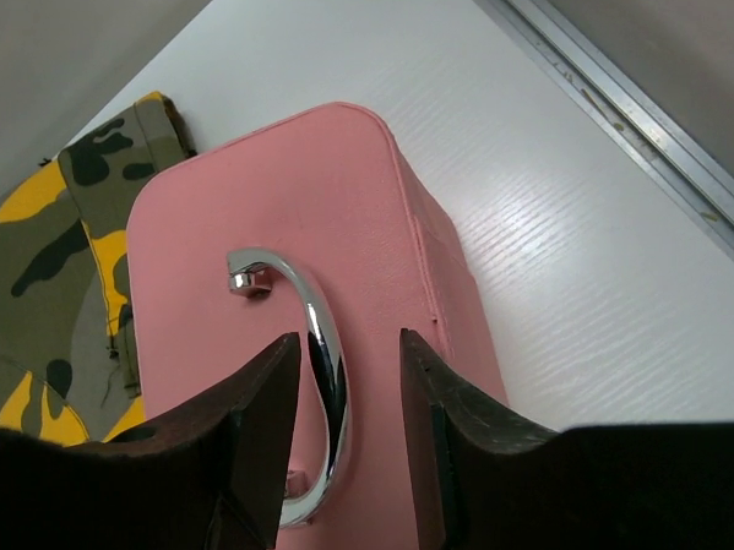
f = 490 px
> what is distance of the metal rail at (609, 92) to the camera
28.5cm.
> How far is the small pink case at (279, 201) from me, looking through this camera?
18.0cm.
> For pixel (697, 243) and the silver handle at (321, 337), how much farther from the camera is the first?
10.7cm.
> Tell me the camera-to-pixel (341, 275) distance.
16.5cm.
